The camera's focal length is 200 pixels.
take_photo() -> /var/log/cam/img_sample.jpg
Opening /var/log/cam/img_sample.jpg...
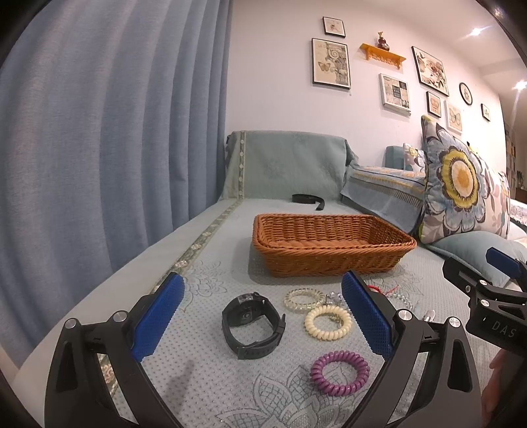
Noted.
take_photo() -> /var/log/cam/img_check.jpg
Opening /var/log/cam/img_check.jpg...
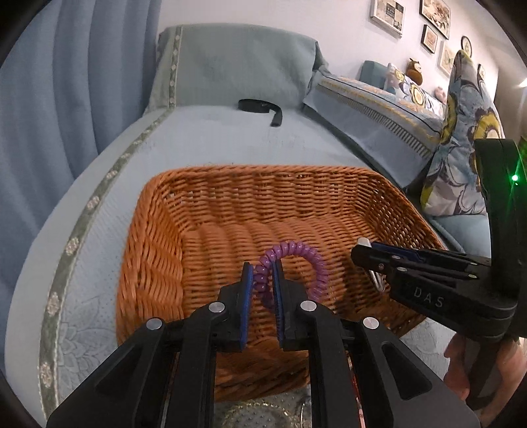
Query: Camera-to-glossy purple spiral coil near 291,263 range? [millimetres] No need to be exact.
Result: 182
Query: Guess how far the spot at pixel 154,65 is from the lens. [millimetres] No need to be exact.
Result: 666
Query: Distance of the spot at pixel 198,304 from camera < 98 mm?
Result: no
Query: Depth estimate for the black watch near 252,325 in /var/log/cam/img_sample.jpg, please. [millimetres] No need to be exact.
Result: 208
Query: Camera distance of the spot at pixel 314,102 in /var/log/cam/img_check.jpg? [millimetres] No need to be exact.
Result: 791
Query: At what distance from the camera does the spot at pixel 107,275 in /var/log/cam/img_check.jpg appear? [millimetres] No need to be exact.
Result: 155
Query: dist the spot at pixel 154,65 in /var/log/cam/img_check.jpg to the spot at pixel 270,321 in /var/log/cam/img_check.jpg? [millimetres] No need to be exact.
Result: 1102
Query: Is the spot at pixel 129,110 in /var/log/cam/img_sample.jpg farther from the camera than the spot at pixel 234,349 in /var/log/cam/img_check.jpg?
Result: yes
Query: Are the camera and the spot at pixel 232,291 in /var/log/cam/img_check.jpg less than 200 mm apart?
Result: yes
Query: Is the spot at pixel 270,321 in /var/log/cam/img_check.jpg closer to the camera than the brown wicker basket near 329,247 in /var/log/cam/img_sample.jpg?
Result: yes
